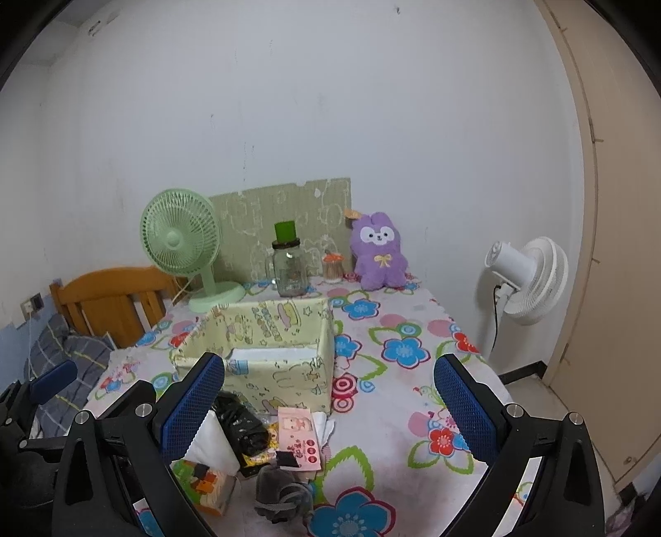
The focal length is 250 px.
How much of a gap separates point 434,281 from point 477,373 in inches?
20.41

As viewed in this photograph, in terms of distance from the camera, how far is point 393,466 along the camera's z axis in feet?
0.700

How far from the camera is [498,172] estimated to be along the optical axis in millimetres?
663

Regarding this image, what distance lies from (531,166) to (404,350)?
0.866 metres

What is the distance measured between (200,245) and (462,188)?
29.96 inches

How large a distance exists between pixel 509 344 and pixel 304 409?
1.099m

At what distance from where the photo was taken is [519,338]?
931 millimetres

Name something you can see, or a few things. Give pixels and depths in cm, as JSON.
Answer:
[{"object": "black crumpled bag", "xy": [242, 426], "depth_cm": 22.5}, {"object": "grey pouch", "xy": [281, 492], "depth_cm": 16.3}, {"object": "green-orange tissue pack", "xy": [207, 483], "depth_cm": 17.5}, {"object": "pale yellow fabric bin", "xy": [265, 343], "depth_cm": 42.2}, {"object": "folded white cloth", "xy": [213, 444], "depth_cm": 18.4}, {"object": "purple plush rabbit", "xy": [378, 252], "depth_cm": 62.8}]

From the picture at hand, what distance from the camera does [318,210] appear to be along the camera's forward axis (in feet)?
2.336

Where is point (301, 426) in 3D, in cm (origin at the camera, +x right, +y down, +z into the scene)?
(-3.0, 15.9, 24.9)

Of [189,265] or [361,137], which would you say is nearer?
[189,265]

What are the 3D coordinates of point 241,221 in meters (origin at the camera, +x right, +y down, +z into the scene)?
(-0.259, -0.183, 0.714)

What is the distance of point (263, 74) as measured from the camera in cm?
54.1

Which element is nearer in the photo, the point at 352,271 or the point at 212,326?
the point at 212,326

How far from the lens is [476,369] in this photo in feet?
1.076

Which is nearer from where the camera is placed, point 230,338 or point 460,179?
point 230,338

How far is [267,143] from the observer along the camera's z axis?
24.80 inches

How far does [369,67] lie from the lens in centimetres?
54.3
